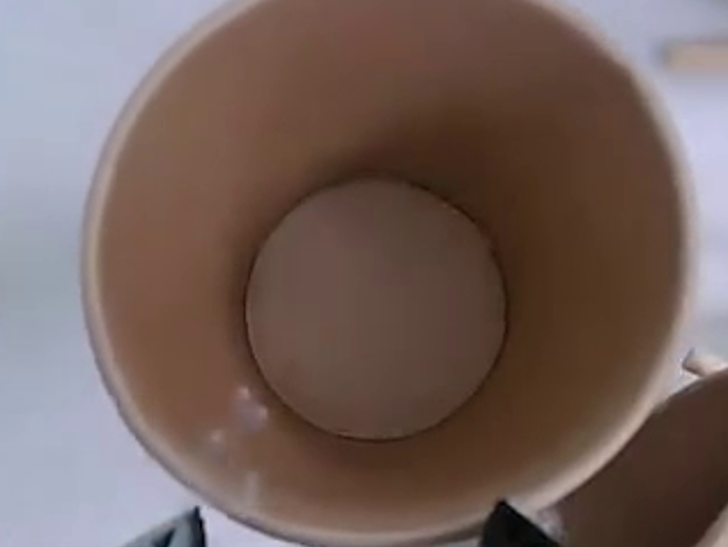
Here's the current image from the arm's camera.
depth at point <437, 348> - 19.8cm
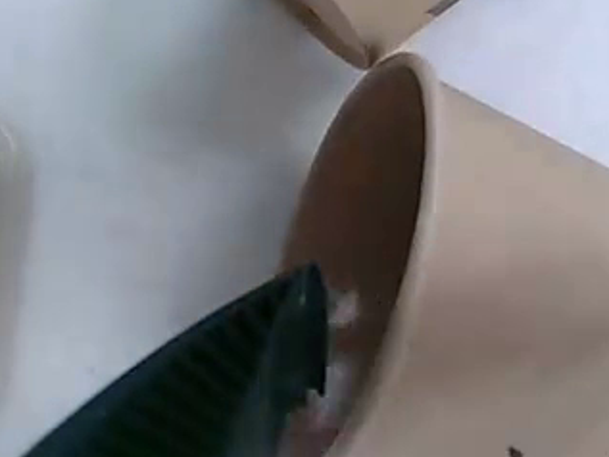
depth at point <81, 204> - 18.8cm
